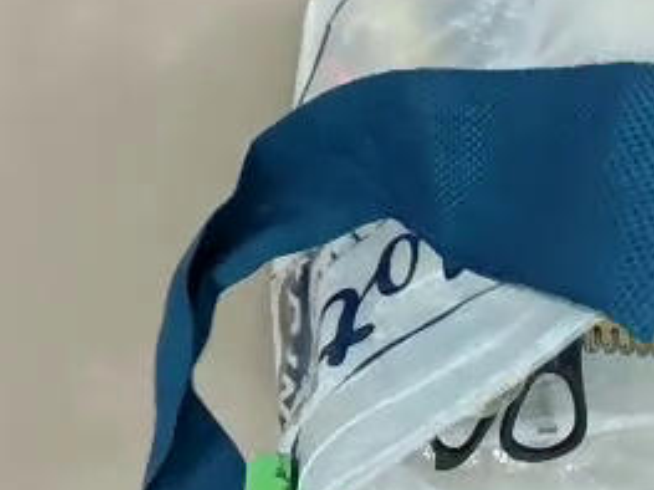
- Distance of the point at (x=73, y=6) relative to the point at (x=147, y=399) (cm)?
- approx. 17.7cm
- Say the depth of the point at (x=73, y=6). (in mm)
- approx. 361mm
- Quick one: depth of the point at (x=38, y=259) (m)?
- approx. 0.379m
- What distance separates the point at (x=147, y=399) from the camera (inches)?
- approx. 15.6in
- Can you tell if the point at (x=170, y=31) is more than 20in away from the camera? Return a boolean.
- false
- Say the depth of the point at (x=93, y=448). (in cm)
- approx. 39.8cm
